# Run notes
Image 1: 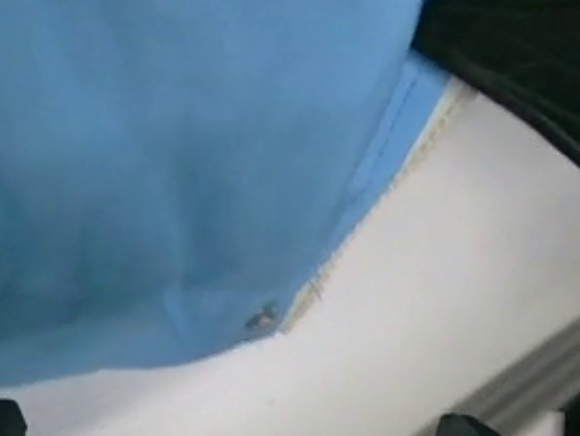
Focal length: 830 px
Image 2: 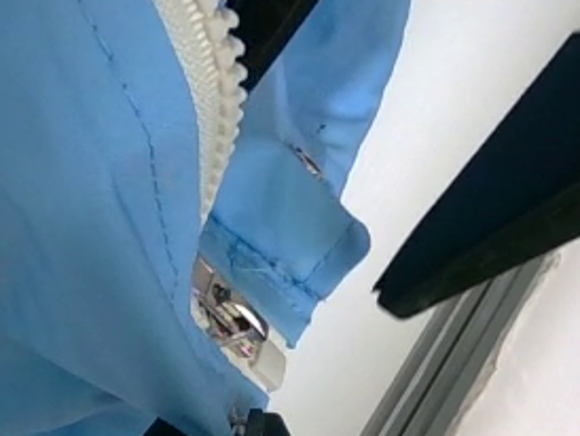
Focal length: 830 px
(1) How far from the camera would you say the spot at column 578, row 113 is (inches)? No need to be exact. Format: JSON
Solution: {"answer_in": 5}
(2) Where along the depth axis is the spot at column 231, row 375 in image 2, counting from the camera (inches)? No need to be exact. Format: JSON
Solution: {"answer_in": 5}
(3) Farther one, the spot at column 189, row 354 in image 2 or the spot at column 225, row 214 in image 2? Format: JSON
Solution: {"answer": "spot at column 225, row 214 in image 2"}
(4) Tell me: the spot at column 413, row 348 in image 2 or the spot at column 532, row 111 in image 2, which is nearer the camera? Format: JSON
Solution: {"answer": "spot at column 532, row 111 in image 2"}
